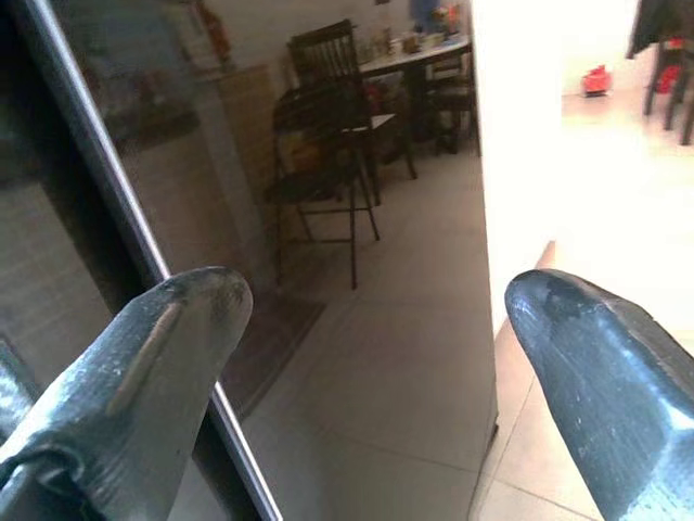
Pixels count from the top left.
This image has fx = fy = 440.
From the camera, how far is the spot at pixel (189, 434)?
7.5cm
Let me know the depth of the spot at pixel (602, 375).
6.7cm
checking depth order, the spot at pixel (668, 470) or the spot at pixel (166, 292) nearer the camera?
The spot at pixel (668, 470)
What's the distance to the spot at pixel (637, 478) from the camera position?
6.1cm
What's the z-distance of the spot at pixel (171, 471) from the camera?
6.9cm
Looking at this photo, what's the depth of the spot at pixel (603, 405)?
6.7cm
